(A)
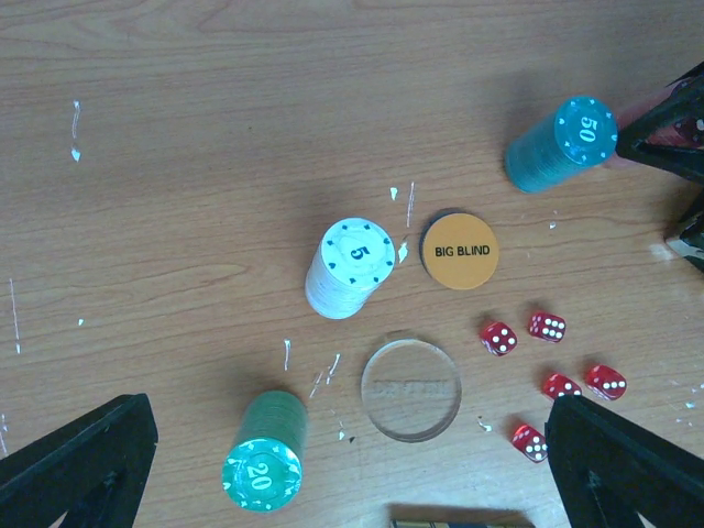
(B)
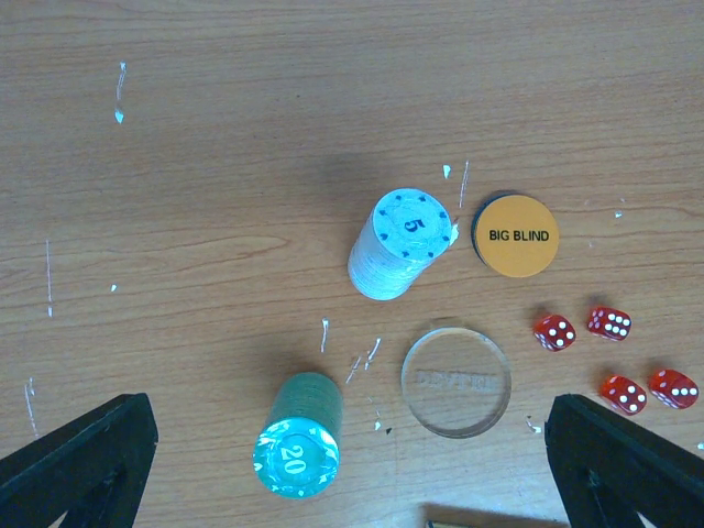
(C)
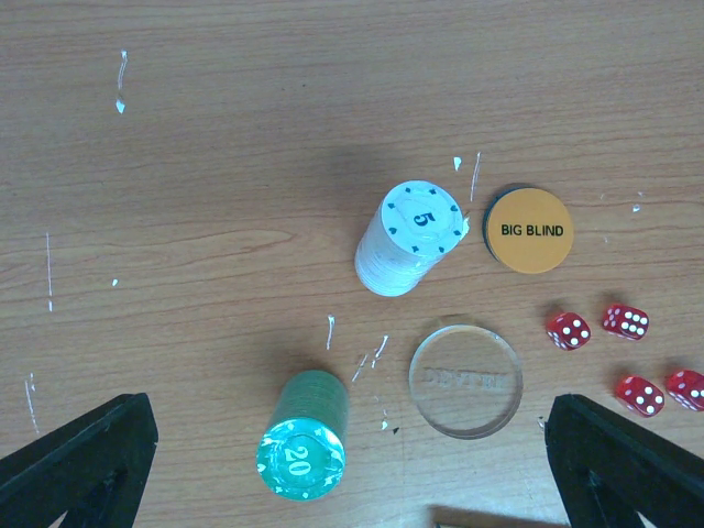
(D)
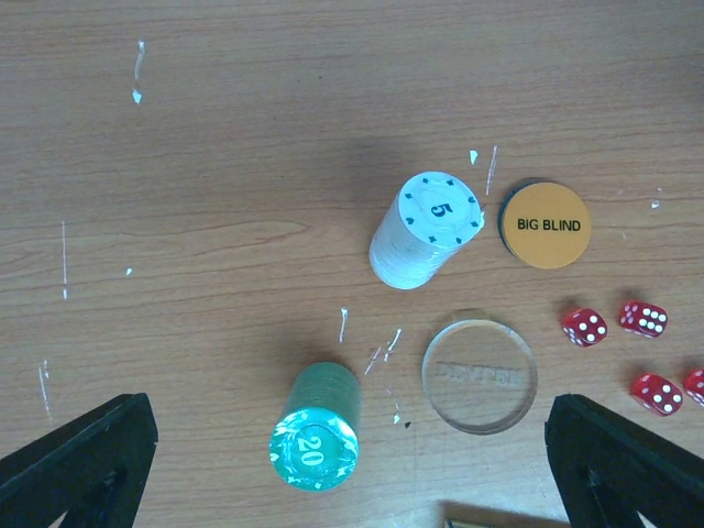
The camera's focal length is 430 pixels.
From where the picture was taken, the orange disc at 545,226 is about 0.237 m away.
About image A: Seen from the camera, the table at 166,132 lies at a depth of 0.278 m.
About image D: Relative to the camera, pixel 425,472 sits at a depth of 0.234 m.
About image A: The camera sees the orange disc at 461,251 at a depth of 0.270 m.
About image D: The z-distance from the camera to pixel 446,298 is 0.243 m.
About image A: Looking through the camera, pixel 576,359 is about 0.273 m away.
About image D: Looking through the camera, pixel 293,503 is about 0.235 m away.
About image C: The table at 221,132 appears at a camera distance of 0.257 m.
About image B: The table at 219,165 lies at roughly 0.263 m from the camera.
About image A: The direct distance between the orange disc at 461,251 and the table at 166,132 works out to 0.204 m.
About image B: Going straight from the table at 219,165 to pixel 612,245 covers 0.242 m.
